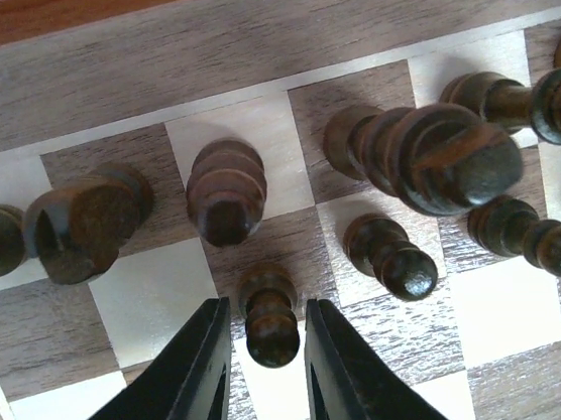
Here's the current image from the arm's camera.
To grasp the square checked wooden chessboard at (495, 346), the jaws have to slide right.
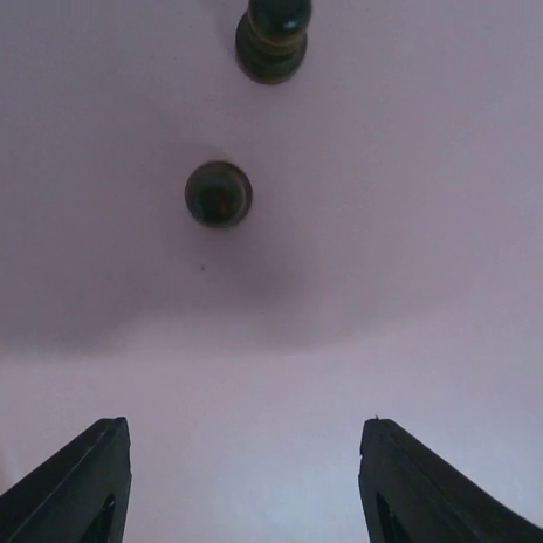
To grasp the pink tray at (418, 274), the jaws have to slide right.
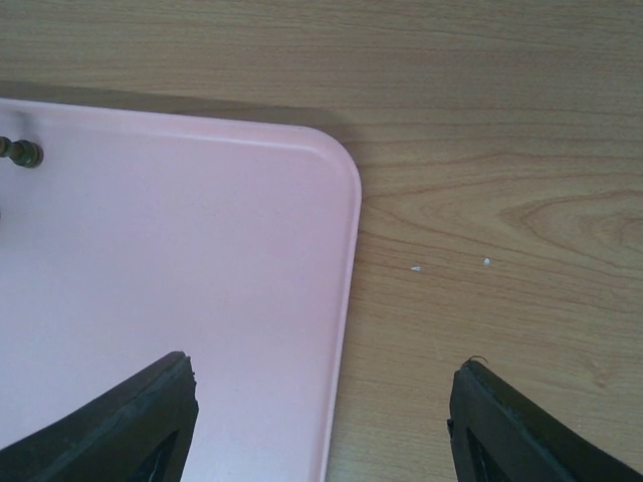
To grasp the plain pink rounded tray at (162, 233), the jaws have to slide left.
